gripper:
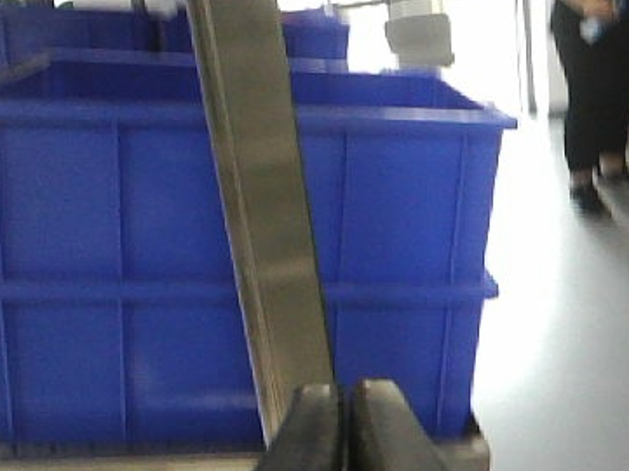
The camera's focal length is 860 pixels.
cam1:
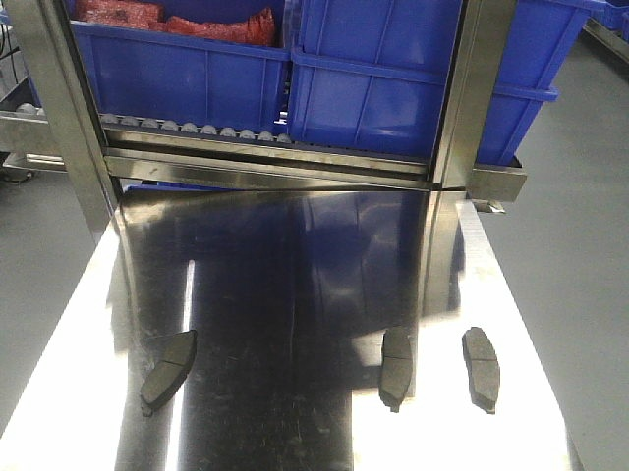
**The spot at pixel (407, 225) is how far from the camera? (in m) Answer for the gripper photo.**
About 0.773 m

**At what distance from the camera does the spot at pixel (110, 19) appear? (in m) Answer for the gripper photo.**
About 1.333 m

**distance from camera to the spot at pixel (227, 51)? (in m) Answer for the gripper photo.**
About 0.608 m

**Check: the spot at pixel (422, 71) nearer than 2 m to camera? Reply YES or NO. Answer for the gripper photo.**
YES

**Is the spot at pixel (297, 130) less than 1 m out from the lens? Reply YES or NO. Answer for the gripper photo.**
YES

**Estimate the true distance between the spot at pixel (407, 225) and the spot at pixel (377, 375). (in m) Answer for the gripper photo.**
About 0.153 m

